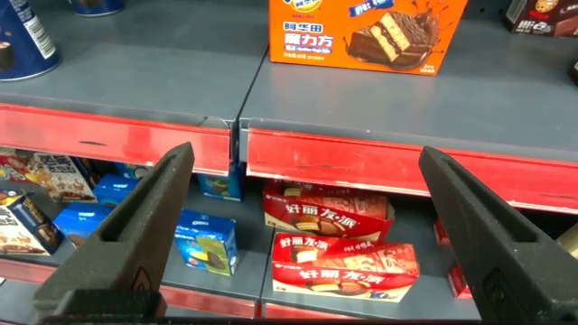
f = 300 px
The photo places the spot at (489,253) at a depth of 7.8 cm.
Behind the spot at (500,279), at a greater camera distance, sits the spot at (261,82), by 18.4 cm.
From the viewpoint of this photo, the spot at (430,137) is 20.5 cm away.
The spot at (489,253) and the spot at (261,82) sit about 21.7 cm from each other.
